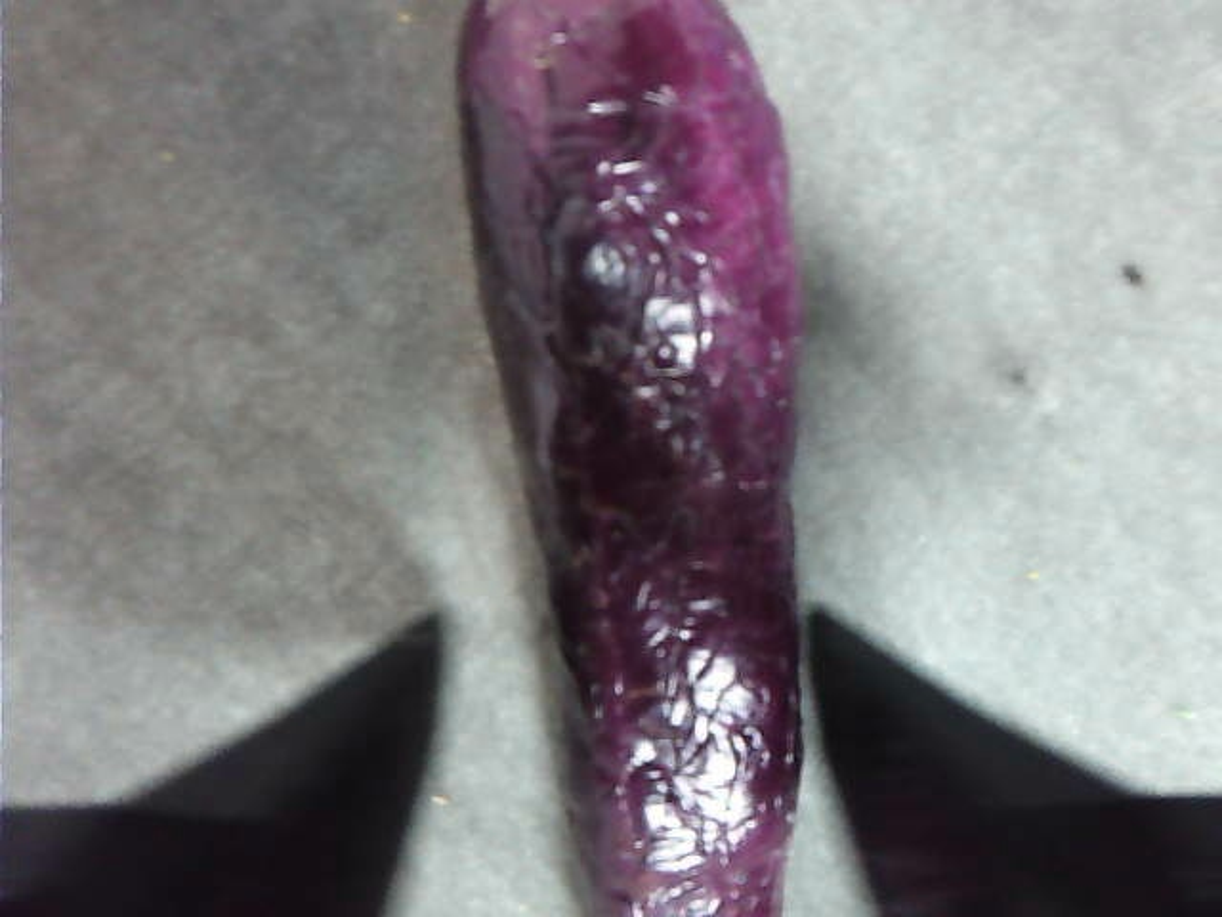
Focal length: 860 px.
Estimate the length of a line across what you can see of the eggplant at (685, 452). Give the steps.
True span ≈ 3.6 cm
Edges: (524, 467), (792, 443)
Span in pixels = √((792 - 524)² + (467 - 443)²) = 269 px
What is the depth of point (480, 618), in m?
0.142
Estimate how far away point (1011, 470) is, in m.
0.147
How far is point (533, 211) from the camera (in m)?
0.100
